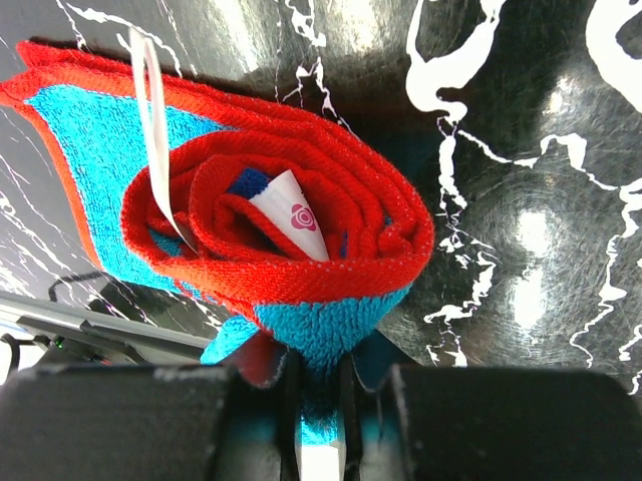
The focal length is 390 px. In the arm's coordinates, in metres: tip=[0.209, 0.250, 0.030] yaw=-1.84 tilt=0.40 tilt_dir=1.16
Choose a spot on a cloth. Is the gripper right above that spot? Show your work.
Cloth: pixel (233, 142)
Going straight down, the gripper lands at: (342, 253)
Error right in the image ≈ -0.032 m
Error up in the image ≈ 0.056 m
Image right, in the arm's axes = (cos(yaw), sin(yaw)) = (cos(-1.84), sin(-1.84)) = (-0.266, -0.964)
Image up, in the arm's axes = (-sin(yaw), cos(yaw)) = (0.964, -0.266)
Move = error right × image right + error up × image up = -0.032 × (-0.266, -0.964) + 0.056 × (0.964, -0.266) = (0.062, 0.016) m
New position = tip + move = (0.209, 0.250) + (0.062, 0.016) = (0.271, 0.266) m
Length of the move = √(0.062² + 0.016²) = 0.064 m
Lined up (within 0.02 m)? 0.064 ≥ 0.02, so no
